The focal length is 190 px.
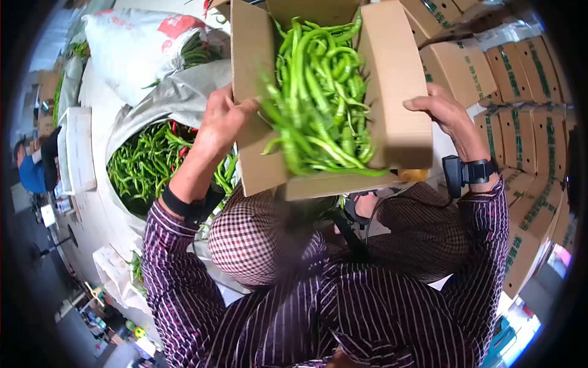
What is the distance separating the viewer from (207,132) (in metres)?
0.212

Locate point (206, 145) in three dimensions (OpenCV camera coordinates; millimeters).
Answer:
(-110, -35, 213)

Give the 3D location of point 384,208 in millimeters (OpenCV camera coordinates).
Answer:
(235, 91, 451)

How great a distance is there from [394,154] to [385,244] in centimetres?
20.7

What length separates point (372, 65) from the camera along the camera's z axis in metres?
0.295

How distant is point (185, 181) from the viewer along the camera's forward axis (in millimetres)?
211

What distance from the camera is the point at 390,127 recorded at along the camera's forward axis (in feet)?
0.985

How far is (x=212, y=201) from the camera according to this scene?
0.933 ft

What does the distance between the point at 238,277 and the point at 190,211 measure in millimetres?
115

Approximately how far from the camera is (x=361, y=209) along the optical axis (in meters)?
0.563

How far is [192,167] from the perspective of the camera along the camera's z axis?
0.694 feet

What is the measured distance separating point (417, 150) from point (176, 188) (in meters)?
0.378

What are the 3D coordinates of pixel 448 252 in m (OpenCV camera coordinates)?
(0.244, 0.125, 0.205)

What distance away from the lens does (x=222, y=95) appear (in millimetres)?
223

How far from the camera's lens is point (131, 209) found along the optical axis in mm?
521
